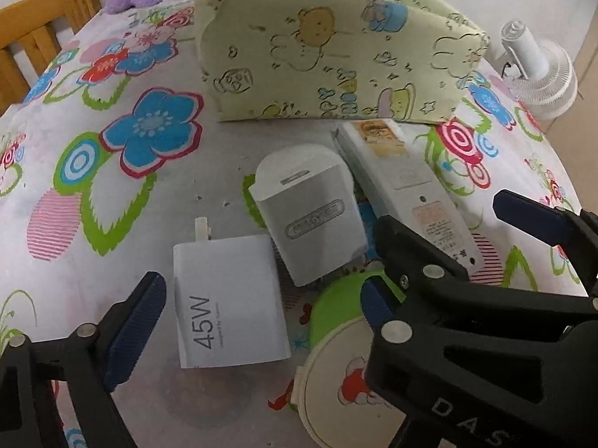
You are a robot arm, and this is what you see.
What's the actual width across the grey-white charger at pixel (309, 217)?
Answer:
0.040 m
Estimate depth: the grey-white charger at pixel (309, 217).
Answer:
0.106 m
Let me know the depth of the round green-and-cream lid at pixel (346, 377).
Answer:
0.094 m
